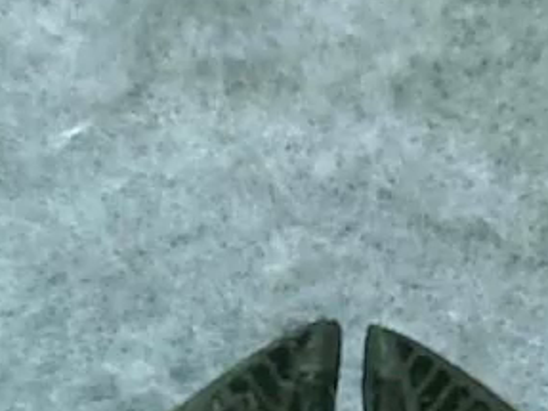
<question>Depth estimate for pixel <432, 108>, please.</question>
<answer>13.9 cm</answer>
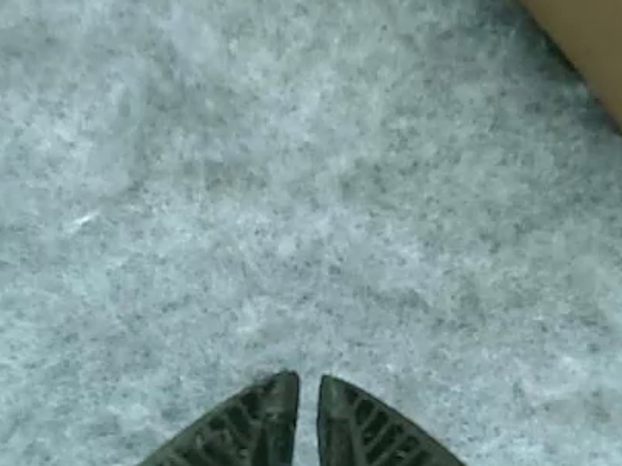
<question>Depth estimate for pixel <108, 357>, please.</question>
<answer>14.2 cm</answer>
